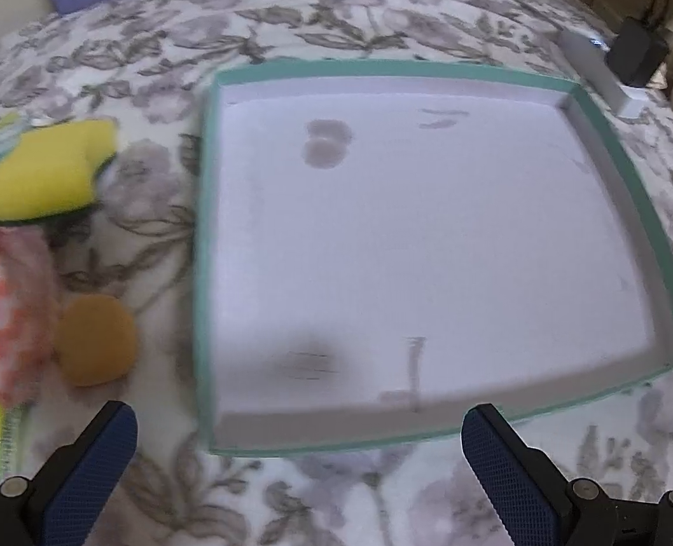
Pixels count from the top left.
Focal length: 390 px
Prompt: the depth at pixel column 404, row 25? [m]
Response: Around 0.372 metres.

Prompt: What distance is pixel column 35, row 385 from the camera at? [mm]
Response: It's roughly 197 millimetres from the lens.

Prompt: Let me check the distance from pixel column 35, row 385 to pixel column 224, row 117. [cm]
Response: The distance is about 25.0 centimetres.

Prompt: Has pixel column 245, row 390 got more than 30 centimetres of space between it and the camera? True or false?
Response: false

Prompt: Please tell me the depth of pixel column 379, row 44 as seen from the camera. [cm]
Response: 35.2 centimetres, roughly.

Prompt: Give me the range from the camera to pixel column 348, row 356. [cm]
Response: It's about 22.3 centimetres away.

